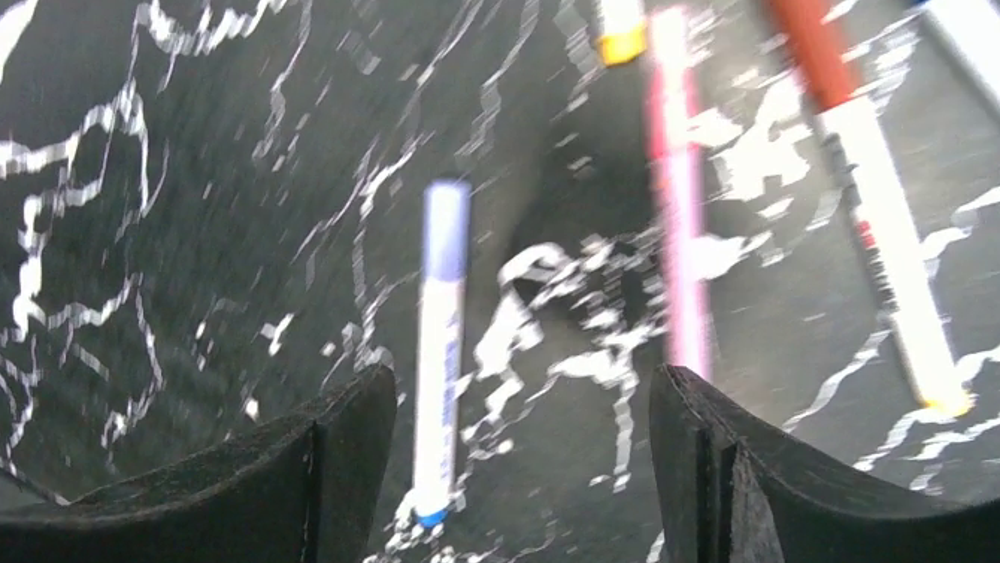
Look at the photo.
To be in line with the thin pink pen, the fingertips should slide 45 mm to the right.
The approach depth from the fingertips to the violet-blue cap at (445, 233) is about 66 mm.
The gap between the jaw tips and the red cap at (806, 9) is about 122 mm.
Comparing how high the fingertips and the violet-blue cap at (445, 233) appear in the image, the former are lower.
